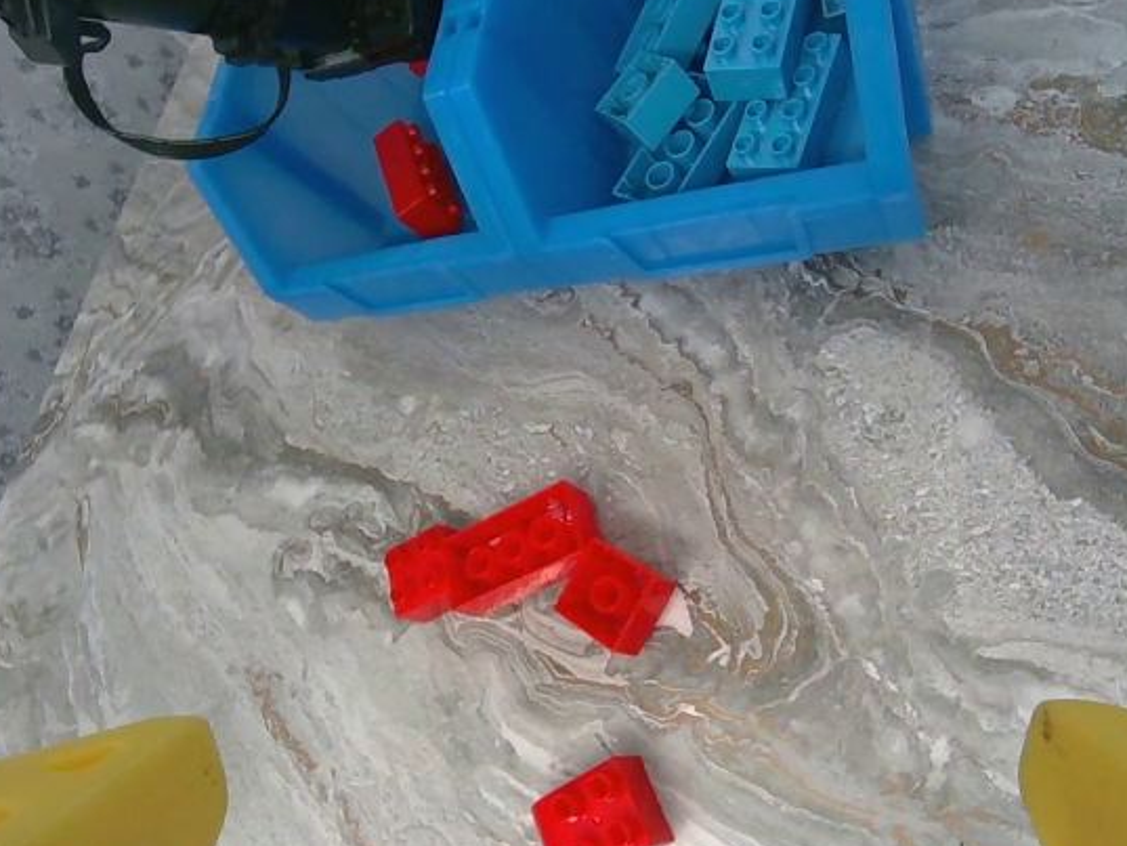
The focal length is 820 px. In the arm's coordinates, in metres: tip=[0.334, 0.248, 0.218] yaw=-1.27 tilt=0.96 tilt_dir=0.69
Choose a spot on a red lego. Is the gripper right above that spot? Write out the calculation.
Red lego: at (599, 823)
Going straight down, the gripper lands at: (927, 777)
Offset right in the picture ≈ -0.108 m
Offset up in the picture ≈ -0.013 m
Picture right, in the arm's axes = (cos(yaw), sin(yaw)) = (cos(-1.27), sin(-1.27)) = (0.296, -0.955)
Picture up, in the arm's axes = (-sin(yaw), cos(yaw)) = (0.955, 0.296)
Move = offset right × picture right + offset up × picture up = -0.108 × (0.296, -0.955) + (-0.013) × (0.955, 0.296) = (-0.044, 0.099) m
Goal = tip + move = (0.334, 0.248) + (-0.044, 0.099) = (0.290, 0.347) m
Length of the move = √((-0.044)² + 0.099²) = 0.108 m
Lined up (within 0.02 m)? 0.108 ≥ 0.02, so no
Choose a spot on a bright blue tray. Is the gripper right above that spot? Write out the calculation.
Bright blue tray: at (542, 5)
Going straight down, the gripper lands at: (927, 777)
Offset right in the picture ≈ -0.085 m
Offset up in the picture ≈ 0.289 m
Picture right, in the arm's axes = (cos(yaw), sin(yaw)) = (cos(-1.27), sin(-1.27)) = (0.296, -0.955)
Picture up, in the arm's axes = (-sin(yaw), cos(yaw)) = (0.955, 0.296)
Move = offset right × picture right + offset up × picture up = -0.085 × (0.296, -0.955) + 0.289 × (0.955, 0.296) = (0.251, 0.167) m
Goal = tip + move = (0.334, 0.248) + (0.251, 0.167) = (0.585, 0.415) m
Length of the move = √(0.251² + 0.167²) = 0.301 m
Lined up (within 0.02 m)? 0.301 ≥ 0.02, so no
